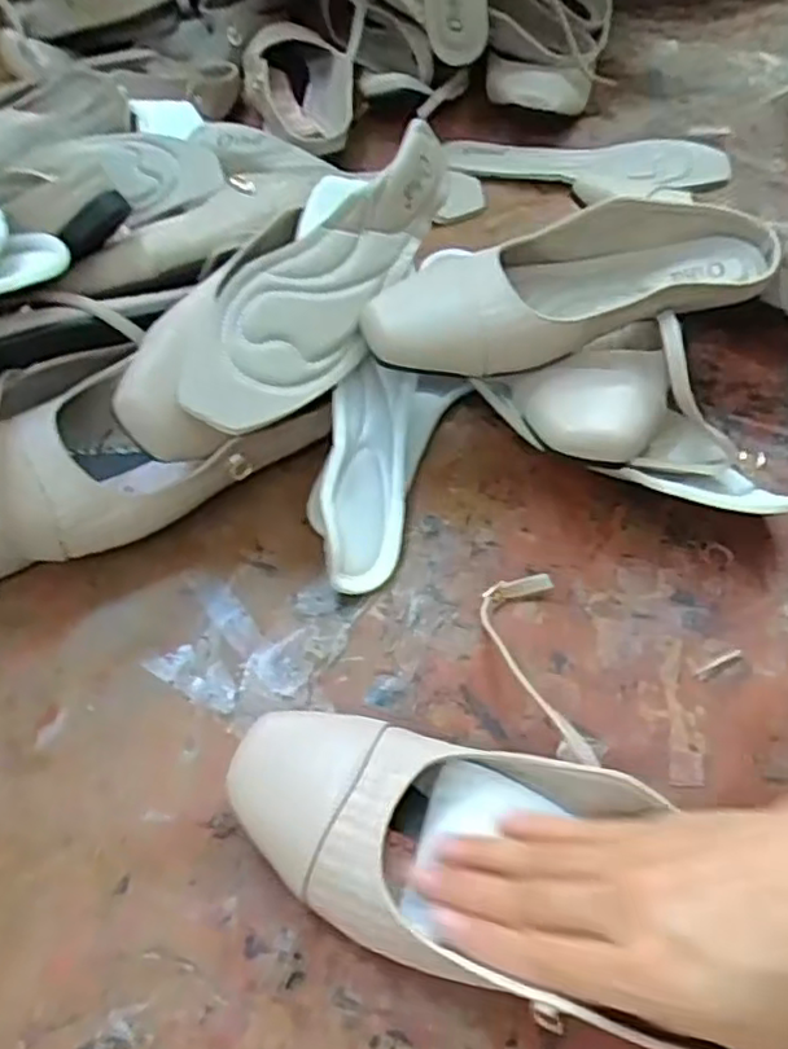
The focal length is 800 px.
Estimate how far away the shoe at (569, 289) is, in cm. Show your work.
Opposite edges: (367, 346), (768, 224)
True size across the line of sight ~ 24.5 cm
Size in the image = sqrt((768 - 367)**2 + (346 - 224)**2) = 419 px
Distance from the camera = focal length * true size / size in the image = 800 * 24.5 / 419 = 46.8 cm
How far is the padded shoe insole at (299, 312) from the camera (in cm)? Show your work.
Opposite edges: (124, 431), (445, 164)
True size across the line of sight ~ 24.1 cm
Size in the image = sqrt((445 - 124)**2 + (431 - 164)**2) = 418 px
Distance from the camera = focal length * true size / size in the image = 800 * 24.1 / 418 = 46.1 cm
